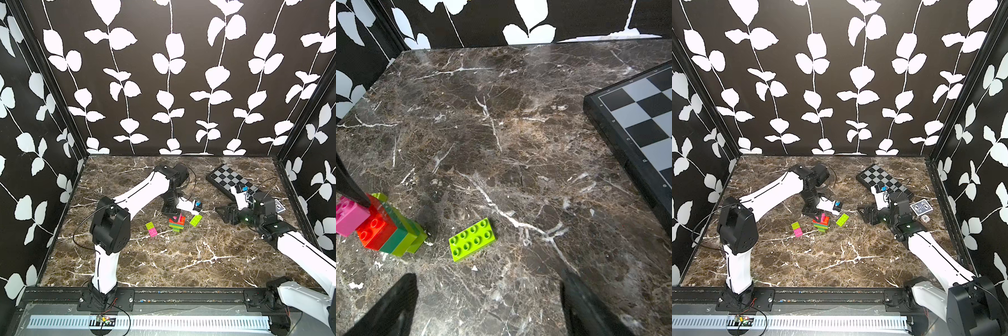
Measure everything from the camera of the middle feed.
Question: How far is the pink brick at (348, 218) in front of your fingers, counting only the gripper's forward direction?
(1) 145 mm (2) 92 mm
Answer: (2)

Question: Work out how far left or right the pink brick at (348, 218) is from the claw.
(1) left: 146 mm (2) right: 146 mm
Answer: (1)

